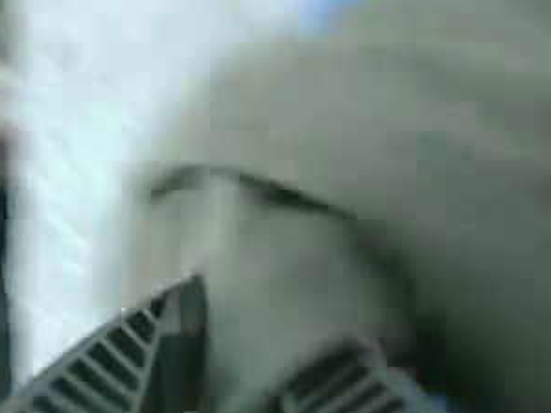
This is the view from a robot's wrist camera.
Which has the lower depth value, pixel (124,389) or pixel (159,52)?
When pixel (124,389) and pixel (159,52) are compared by distance to the camera, the closer is pixel (124,389).
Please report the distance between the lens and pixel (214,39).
The depth at pixel (214,39) is 36.4 centimetres.
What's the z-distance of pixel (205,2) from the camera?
The depth at pixel (205,2) is 36.7 centimetres.
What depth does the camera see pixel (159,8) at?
The camera is separated from pixel (159,8) by 38.3 centimetres.
